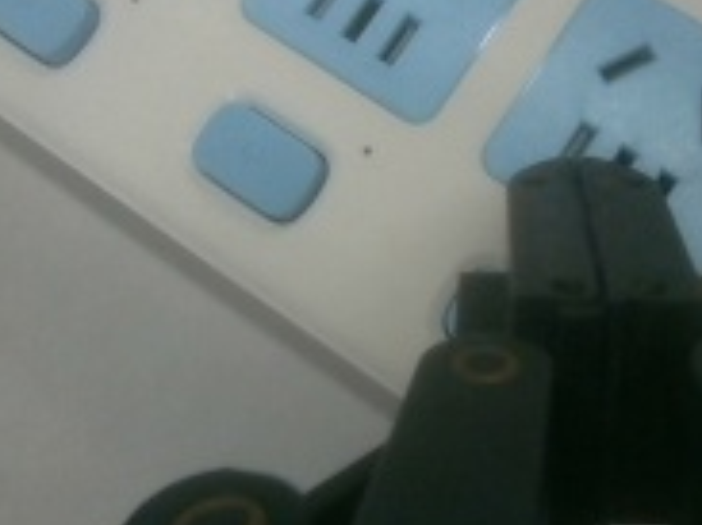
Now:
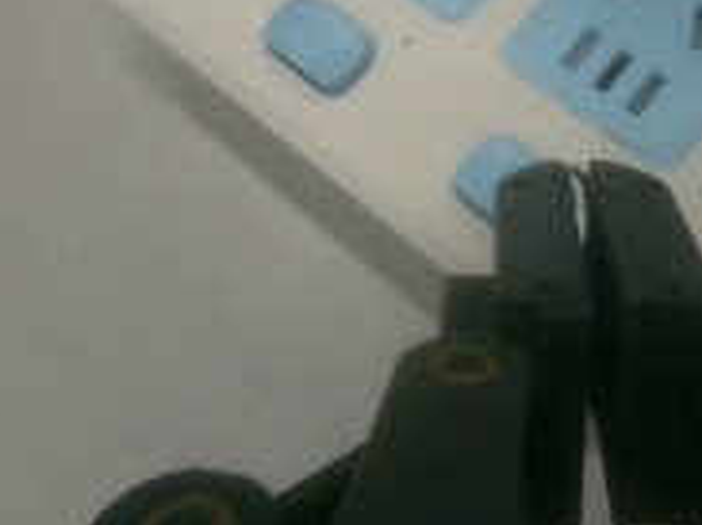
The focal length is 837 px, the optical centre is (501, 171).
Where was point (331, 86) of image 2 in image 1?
[52, 56]
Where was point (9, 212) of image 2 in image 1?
out of view
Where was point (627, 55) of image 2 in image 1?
out of view
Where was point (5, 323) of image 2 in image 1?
out of view
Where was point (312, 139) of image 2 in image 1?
[34, 117]
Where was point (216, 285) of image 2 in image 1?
out of view
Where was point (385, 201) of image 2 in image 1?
[119, 181]
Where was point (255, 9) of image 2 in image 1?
out of view
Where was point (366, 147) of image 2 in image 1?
[94, 122]
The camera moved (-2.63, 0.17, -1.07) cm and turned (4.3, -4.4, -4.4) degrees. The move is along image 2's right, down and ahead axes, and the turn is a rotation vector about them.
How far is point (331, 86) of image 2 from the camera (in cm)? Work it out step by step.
In image 1: (52, 56)
Lens distortion: small
With the camera's turn undone = (52, 56) rotated by (-4.3, 4.4, 4.4) degrees = (142, 92)
Disparity in x = 142 - 331 = -189 px
Pixels from centre = 142 - 501 = -359 px
Depth = (focal length * move right - pixels from centre * move ahead) / disparity = (837 * (-2.63) - (-359) * (-1.07)) / (-189) = (-2201.31 - 384.13) / (-189) = -2585.44 / (-189) = 13.7 cm
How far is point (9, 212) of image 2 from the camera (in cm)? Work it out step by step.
In image 1: out of view, so can't triangulate
Depth by eye ≈ 16.6 cm
